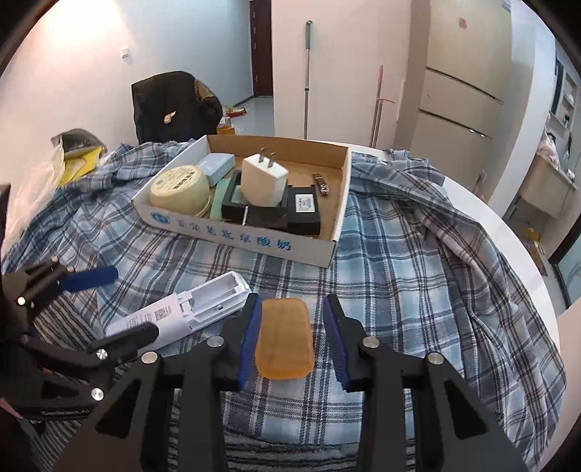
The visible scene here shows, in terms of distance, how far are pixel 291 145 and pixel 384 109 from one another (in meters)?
1.44

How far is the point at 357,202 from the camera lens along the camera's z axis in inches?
10.80

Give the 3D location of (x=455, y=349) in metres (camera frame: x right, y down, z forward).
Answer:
(0.150, 0.096, 0.143)

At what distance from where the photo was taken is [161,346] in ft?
0.47

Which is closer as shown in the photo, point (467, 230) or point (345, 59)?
point (467, 230)

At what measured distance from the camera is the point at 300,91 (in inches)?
53.44

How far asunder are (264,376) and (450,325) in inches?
6.74

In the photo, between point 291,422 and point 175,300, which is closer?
point 291,422

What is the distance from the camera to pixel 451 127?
2.793ft

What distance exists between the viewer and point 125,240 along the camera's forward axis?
234 mm

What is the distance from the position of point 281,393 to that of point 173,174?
254 mm

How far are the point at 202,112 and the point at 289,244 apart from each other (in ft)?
4.78

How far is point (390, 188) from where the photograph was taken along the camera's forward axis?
251 mm

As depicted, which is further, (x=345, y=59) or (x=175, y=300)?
(x=345, y=59)

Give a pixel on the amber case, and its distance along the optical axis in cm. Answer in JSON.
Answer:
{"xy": [284, 338], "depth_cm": 14.0}

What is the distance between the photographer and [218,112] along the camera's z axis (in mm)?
1256

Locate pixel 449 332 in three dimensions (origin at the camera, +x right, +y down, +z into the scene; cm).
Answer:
(14.8, 8.3, 15.5)

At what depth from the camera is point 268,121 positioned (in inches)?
102.29
